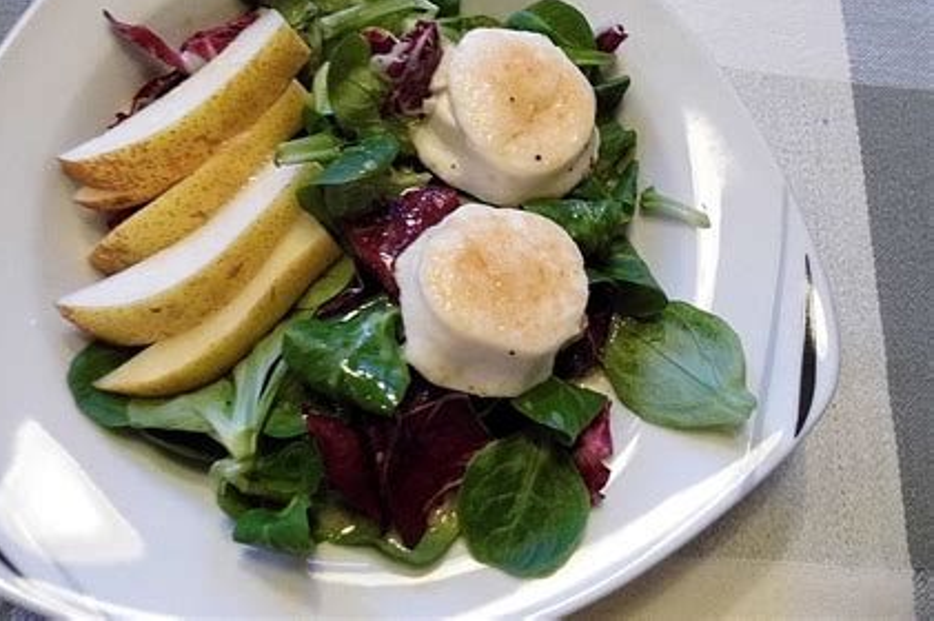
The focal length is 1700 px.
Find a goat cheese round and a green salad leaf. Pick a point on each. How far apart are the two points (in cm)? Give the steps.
Goat cheese round: pixel (491, 300), depth ≈ 43.2 cm
Green salad leaf: pixel (679, 369), depth ≈ 44.6 cm
Difference across the image ≈ 5.3 cm
Depth difference = 44.6 − 43.2 = 1.4 cm
Straight-line distance = √(difference across the image² + depth difference²) = √(5.3² + 1.4²) = 5.5 cm
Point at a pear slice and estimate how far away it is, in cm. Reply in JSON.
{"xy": [191, 267], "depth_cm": 44.9}
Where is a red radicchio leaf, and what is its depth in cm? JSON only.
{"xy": [427, 457], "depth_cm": 43.3}
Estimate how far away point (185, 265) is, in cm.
45.1
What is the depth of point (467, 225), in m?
0.441
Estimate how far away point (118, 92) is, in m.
0.480
